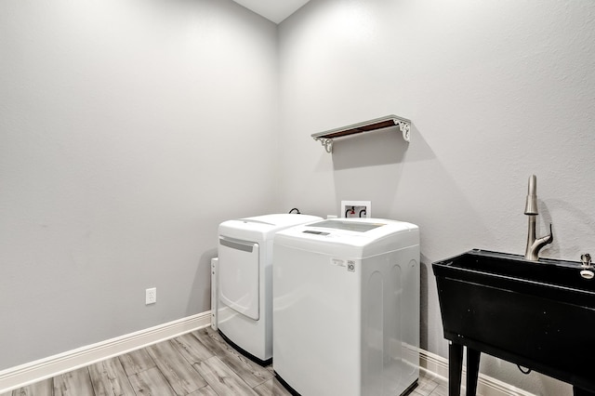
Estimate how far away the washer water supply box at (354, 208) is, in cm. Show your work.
Endpoints: (340, 209), (370, 209)
Real size: about 22.8 cm
Apparent size = 370 - 340 = 30 px
Focal length: about 290 px
Distance from the camera = focal length * real size / apparent size = 290 * 22.8 / 30 = 220.4 cm
